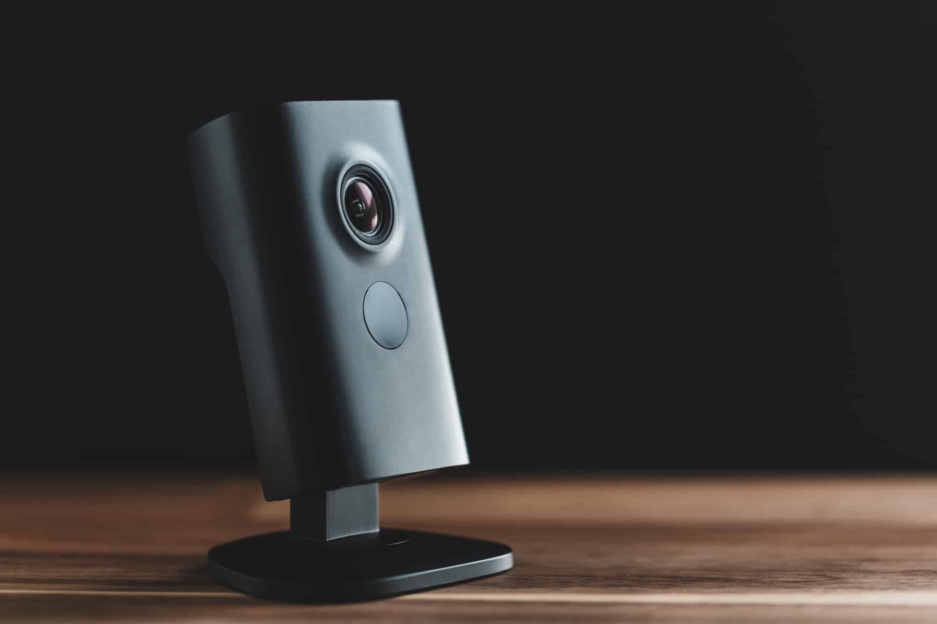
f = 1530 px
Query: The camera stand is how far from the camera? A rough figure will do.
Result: ~336 millimetres.
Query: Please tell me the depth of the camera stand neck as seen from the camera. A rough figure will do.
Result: ~345 millimetres.
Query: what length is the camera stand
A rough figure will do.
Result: ~67 millimetres.
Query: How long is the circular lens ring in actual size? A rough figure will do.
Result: ~19 millimetres.
